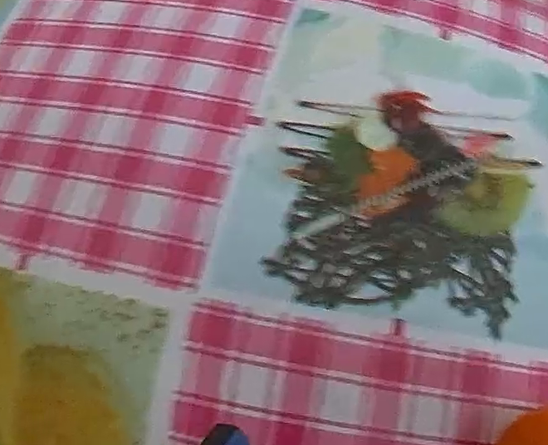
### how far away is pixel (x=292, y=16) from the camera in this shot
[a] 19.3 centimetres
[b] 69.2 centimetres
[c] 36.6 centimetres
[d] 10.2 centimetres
a

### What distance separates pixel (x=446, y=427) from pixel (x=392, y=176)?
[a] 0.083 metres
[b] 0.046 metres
a

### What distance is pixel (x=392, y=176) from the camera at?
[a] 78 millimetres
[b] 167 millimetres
b

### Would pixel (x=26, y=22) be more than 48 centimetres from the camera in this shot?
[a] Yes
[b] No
b

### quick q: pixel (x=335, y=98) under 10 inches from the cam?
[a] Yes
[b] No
a

